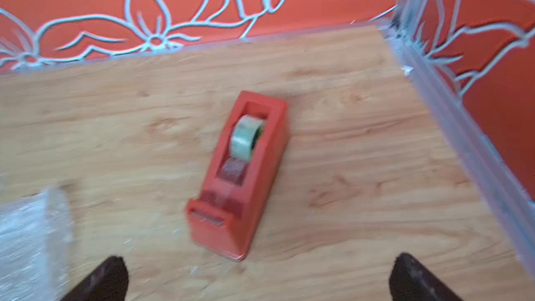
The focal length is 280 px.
(1) does the red tape dispenser @ (241,169) fall within 40 cm of gripper tips
Solution: Yes.
